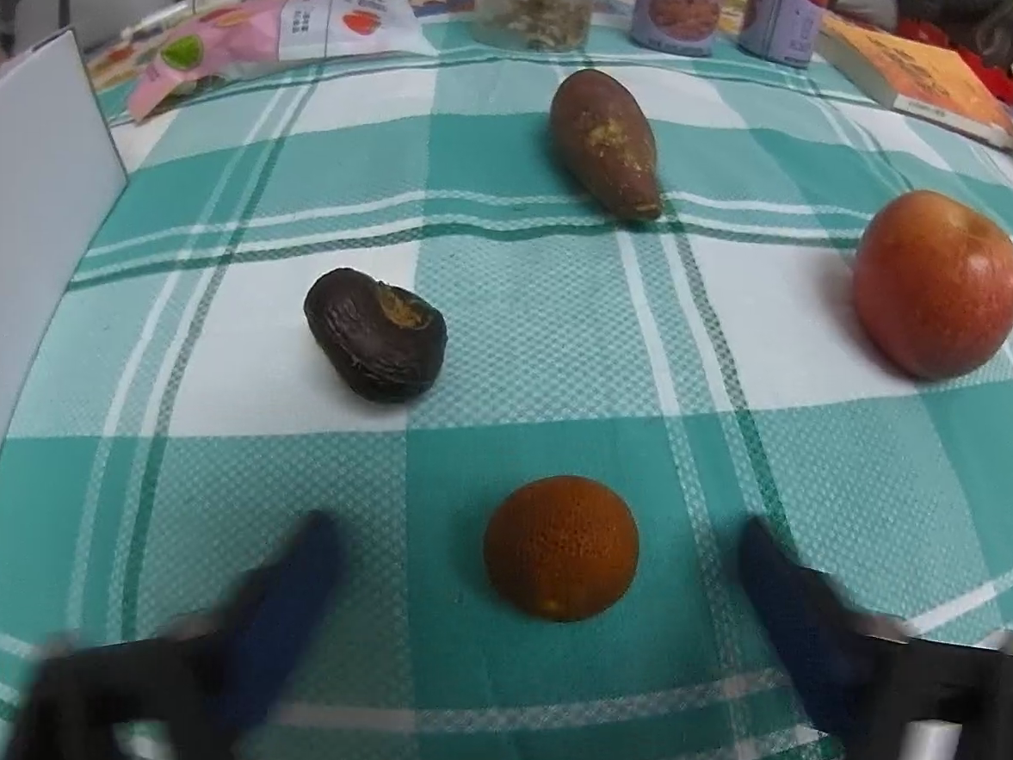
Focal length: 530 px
Using the orange book as the origin, is the green-and-white checked cloth seen at (542, 334) up or down along the image's vertical axis? Format: JSON Answer: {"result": "down"}
For the green-and-white checked cloth seen at (542, 334), the stationary target, which direction must the orange book be moved horizontally in the image? Format: JSON Answer: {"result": "left"}
camera frame: the location of the red apple seen at (936, 281) relative to the brown sweet potato seen at (603, 140), as left/right, up/down, forward/back distances? Use inches. Use signs: + is right and up and forward. Format: JSON Answer: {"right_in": 3.9, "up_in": -2.2, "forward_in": -2.1}
